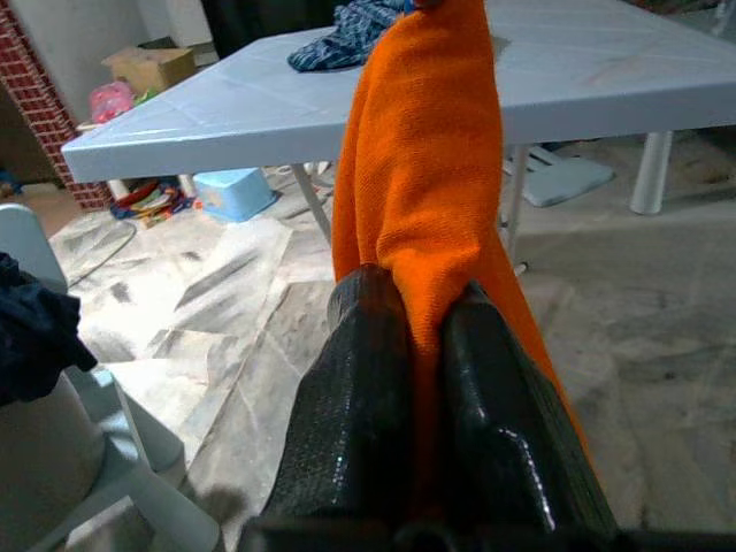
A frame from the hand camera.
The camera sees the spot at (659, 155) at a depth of 135.6 cm.
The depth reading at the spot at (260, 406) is 110.0 cm.
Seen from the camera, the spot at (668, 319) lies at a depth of 110.8 cm.
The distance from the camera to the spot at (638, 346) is 105.4 cm.
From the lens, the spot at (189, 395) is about 116.4 cm away.
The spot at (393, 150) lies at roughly 9.1 cm from the camera.
